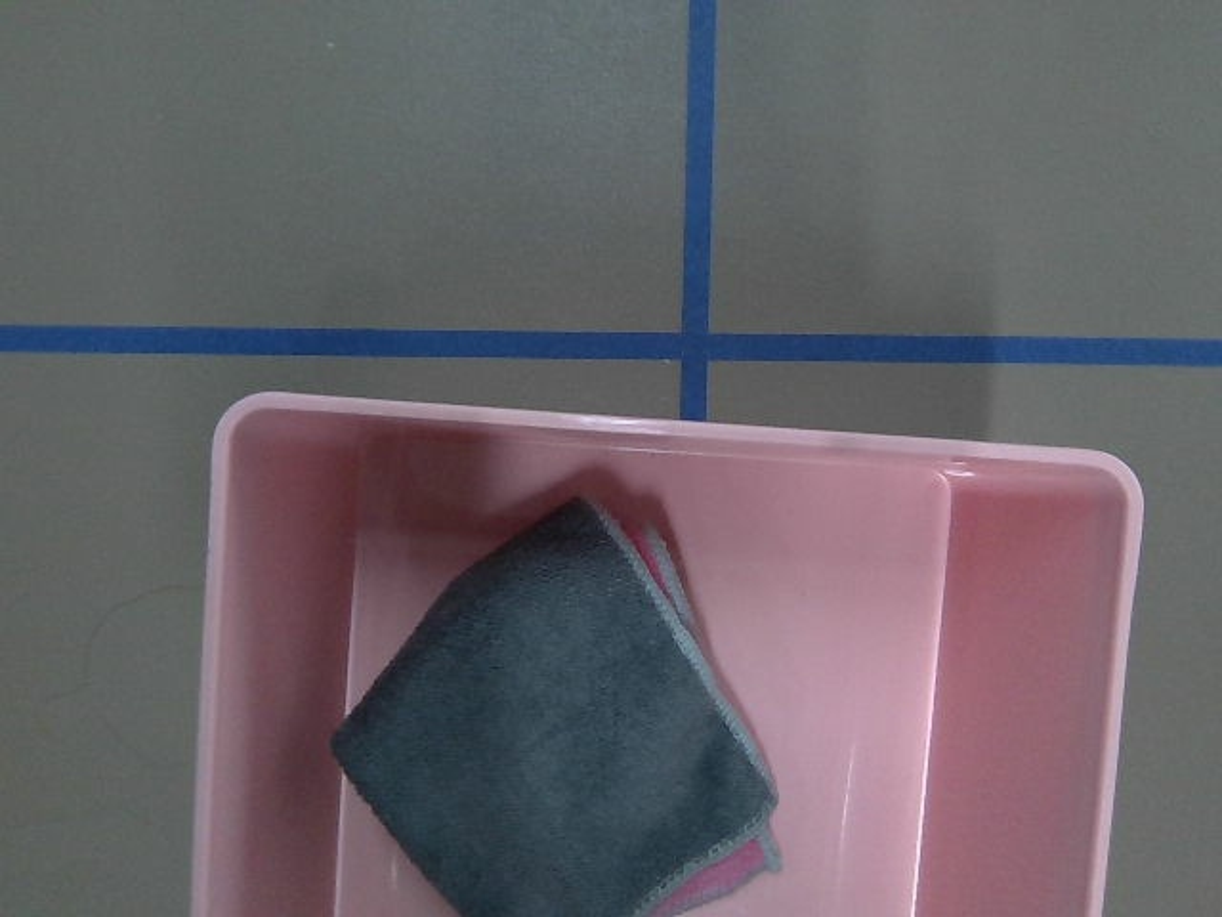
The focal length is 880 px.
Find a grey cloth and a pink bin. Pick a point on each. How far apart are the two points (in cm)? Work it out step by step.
Grey cloth: at (548, 749), depth ≈ 31.5 cm
Pink bin: at (913, 602), depth ≈ 33.4 cm
Difference in the image plane ≈ 14.5 cm
Depth difference = 33.4 - 31.5 = 1.9 cm
Straight-line distance = √(difference in the image plane² + depth difference²) = √(14.5² + 1.9²) = 14.6 cm
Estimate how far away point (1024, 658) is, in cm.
27.7
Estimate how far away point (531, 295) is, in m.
0.330
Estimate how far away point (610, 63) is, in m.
0.326
